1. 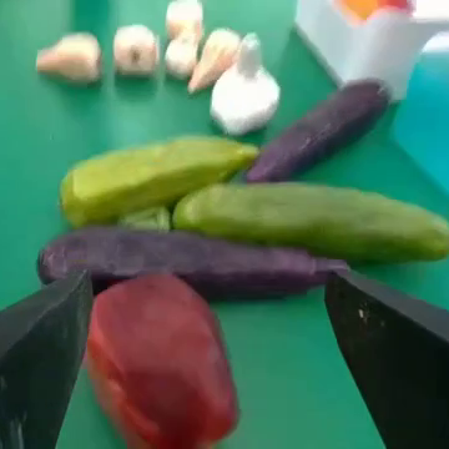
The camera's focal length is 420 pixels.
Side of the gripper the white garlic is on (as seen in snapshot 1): left
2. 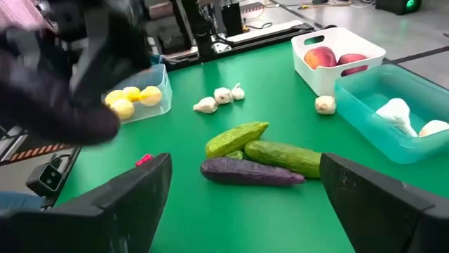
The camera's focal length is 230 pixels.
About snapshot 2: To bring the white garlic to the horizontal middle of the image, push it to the left.
